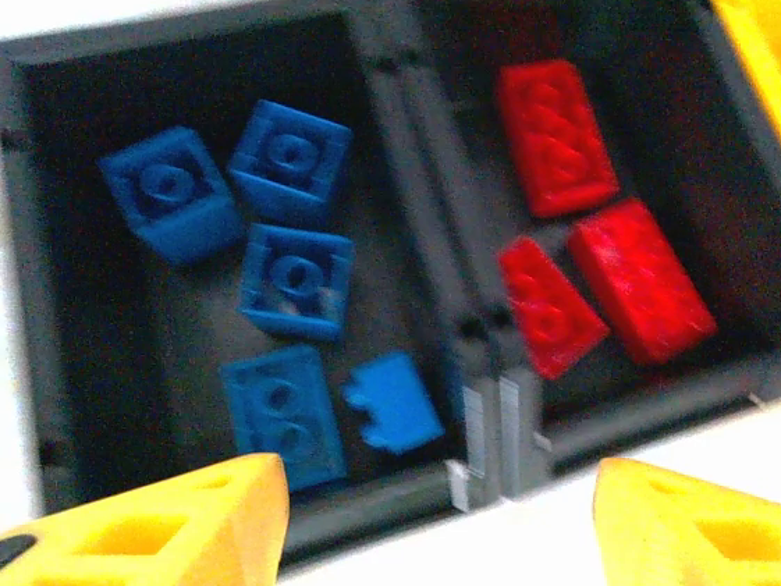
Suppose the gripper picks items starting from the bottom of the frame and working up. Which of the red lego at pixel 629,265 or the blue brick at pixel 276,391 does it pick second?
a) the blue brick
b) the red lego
b) the red lego
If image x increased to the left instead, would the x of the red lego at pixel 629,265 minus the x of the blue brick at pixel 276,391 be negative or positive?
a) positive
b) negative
b) negative
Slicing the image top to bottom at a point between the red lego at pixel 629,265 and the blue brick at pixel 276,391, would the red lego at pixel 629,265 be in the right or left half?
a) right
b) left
a) right
